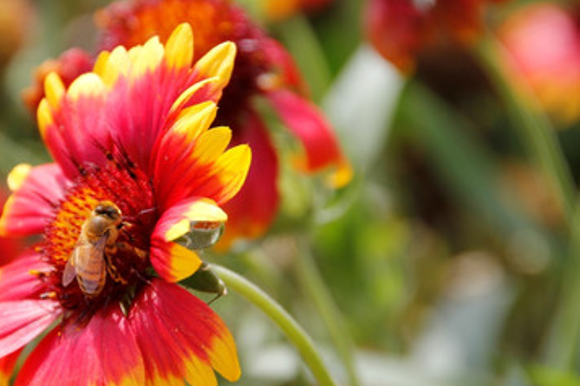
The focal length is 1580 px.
**Question:** Tell me the actual length of the flower center disc located at [93, 245]. [cm]
**Answer:** 2.4

**Question:** Estimate the distance between the camera and the flower center disc located at [93, 245]. [cm]
**Answer:** 23.9

